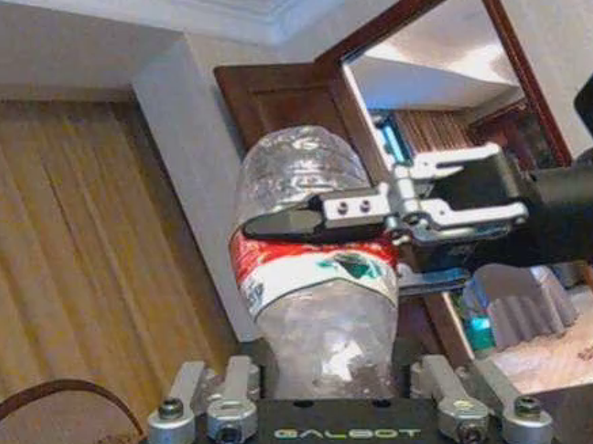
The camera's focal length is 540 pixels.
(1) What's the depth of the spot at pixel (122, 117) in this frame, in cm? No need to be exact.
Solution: About 292 centimeters from the camera.
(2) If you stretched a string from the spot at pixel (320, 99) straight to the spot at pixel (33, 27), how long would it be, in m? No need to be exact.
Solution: About 1.23 meters, straight-line.
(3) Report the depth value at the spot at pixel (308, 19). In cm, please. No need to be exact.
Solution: 275 centimeters.
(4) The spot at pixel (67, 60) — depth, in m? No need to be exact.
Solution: Looks like 2.20 meters.
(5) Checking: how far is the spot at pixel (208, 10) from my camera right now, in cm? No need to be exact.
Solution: Close to 250 centimeters.
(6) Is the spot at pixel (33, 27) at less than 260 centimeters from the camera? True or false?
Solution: true
